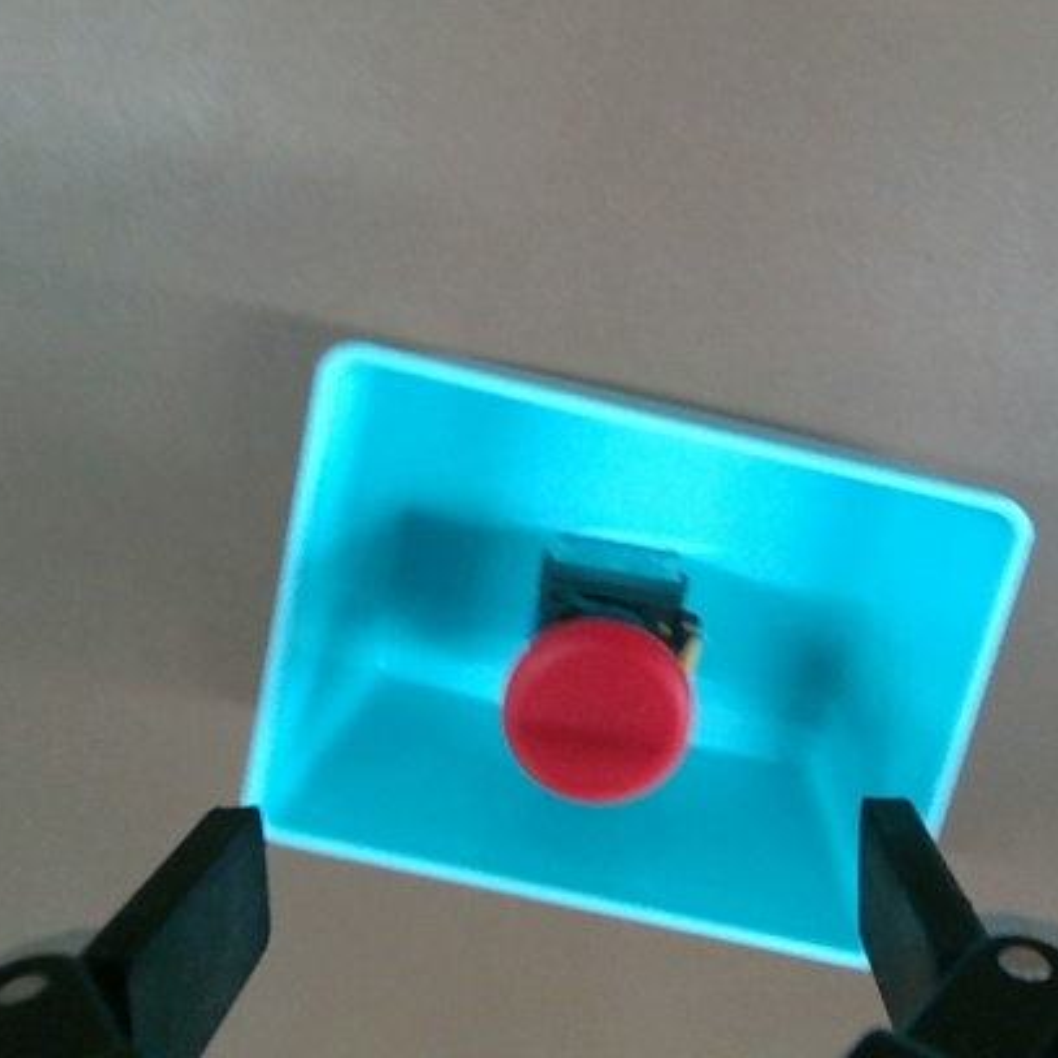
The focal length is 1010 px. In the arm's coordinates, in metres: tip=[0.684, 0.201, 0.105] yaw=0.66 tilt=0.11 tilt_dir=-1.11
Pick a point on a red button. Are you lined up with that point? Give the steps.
Red button: at (599, 705)
Spot straight below the gripper: (582, 733)
Error right in the image ≈ 0.004 m
Error up in the image ≈ 0.005 m
Image right, in the arm's axes = (cos(yaw), sin(yaw)) = (cos(0.66), sin(0.66)) = (0.790, 0.613)
Image up, in the arm's axes = (-sin(yaw), cos(yaw)) = (-0.613, 0.790)
Move = error right · image right + error up · image up = 0.004 · (0.790, 0.613) + 0.005 · (-0.613, 0.790) = (0.000, 0.006) m
Goal = tip + move = (0.684, 0.201) + (0.000, 0.006) = (0.684, 0.207) m
Length of the move = √(0.000² + 0.006²) = 0.006 m
Lined up (within 0.02 m)? 0.006 < 0.02, so yes
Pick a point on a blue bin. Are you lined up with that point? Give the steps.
Blue bin: at (851, 583)
Spot straight below the gripper: (582, 733)
Error right in the image ≈ 0.067 m
Error up in the image ≈ 0.003 m
Image right, in the arm's axes = (cos(yaw), sin(yaw)) = (cos(0.66), sin(0.66)) = (0.790, 0.613)
Image up, in the arm's axes = (-sin(yaw), cos(yaw)) = (-0.613, 0.790)
Move = error right · image right + error up · image up = 0.067 · (0.790, 0.613) + 0.003 · (-0.613, 0.790) = (0.051, 0.043) m
Goal = tip + move = (0.684, 0.201) + (0.051, 0.043) = (0.735, 0.244) m
Length of the move = √(0.051² + 0.043²) = 0.067 m
Lined up (within 0.02 m)? 0.067 ≥ 0.02, so no
